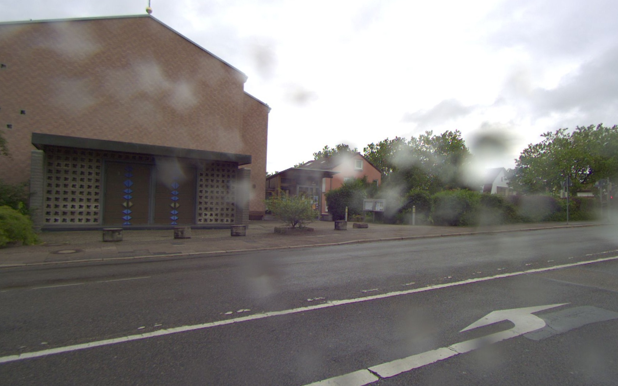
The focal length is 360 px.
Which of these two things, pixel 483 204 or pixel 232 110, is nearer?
pixel 483 204

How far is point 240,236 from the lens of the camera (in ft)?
45.4

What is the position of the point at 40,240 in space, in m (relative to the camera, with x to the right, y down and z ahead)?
(-8.44, 1.44, 11.68)

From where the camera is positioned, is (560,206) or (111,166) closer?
(111,166)

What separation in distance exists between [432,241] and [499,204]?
43.3 feet

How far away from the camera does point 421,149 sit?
6514cm

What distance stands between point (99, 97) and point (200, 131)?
5.71 meters

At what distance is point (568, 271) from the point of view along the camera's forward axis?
716cm

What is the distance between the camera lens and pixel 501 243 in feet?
38.4

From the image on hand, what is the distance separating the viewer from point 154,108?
22279mm

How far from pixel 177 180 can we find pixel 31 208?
20.6 feet

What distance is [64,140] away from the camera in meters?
15.9

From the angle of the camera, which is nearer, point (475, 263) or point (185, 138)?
point (475, 263)

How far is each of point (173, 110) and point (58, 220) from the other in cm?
908

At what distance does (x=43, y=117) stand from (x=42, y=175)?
4751 millimetres

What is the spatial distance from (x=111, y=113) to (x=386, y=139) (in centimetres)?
6326

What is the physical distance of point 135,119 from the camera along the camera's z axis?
21694 mm

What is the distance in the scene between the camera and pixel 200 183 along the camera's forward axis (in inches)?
792

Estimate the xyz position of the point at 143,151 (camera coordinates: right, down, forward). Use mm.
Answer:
(-8260, -1994, 18391)

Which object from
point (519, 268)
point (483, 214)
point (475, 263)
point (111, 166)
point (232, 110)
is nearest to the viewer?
point (519, 268)

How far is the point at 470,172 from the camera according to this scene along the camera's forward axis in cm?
4568

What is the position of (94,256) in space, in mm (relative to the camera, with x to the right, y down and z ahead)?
(-5520, 1578, 9526)

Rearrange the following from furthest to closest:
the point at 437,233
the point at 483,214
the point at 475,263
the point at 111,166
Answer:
the point at 483,214 → the point at 111,166 → the point at 437,233 → the point at 475,263
